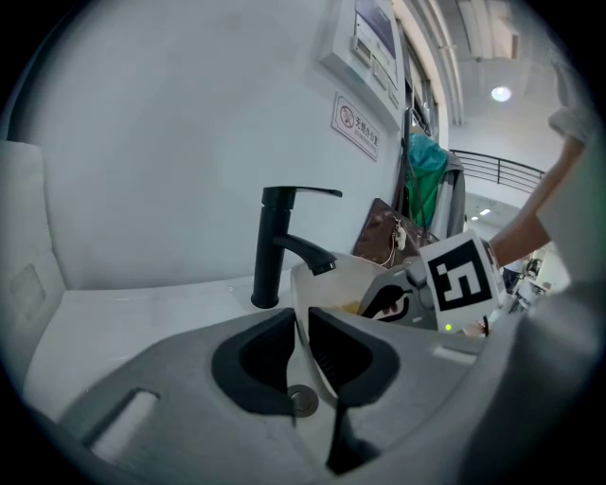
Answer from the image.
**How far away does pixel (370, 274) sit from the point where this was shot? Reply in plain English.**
The camera sees pixel (370, 274) at a depth of 28.4 centimetres.

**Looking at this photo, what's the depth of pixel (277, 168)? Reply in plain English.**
Looking through the camera, pixel (277, 168) is about 26.0 centimetres away.

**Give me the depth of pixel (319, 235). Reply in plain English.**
Looking through the camera, pixel (319, 235) is about 38.7 centimetres away.

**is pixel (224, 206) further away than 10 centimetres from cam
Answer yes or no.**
yes

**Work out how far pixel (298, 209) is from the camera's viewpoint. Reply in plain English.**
From the lens, pixel (298, 209) is about 32.1 centimetres away.

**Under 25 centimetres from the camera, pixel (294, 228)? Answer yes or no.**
no

